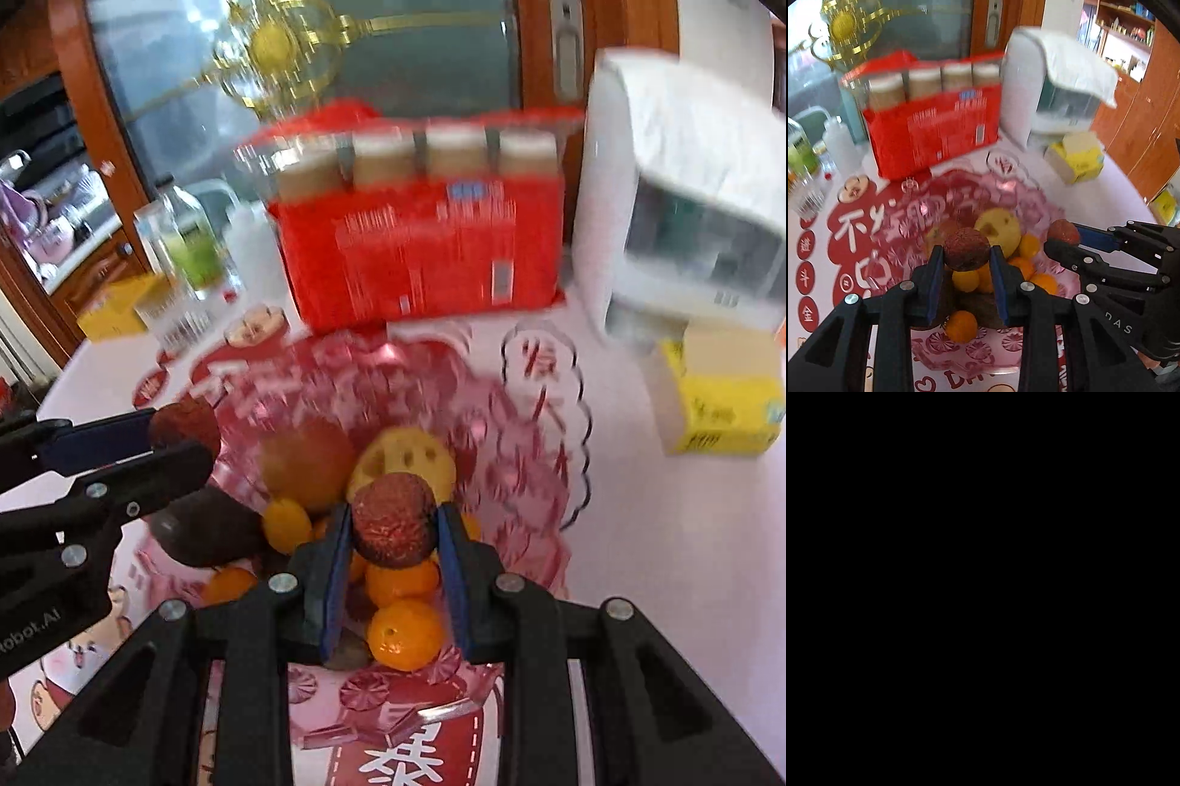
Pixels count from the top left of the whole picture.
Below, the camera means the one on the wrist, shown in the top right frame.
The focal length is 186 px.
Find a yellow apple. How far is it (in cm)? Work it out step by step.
Location: (1000, 228)
Endpoints: (982, 213), (1019, 243)
Apparent size = sqrt((1019 - 982)^2 + (243 - 213)^2) = 48 px
Real size: about 6.5 cm
Depth = focal length * real size / apparent size = 186 * 6.5 / 48 = 25.2 cm
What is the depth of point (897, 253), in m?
0.224
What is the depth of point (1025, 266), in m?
0.222
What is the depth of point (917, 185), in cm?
34.6
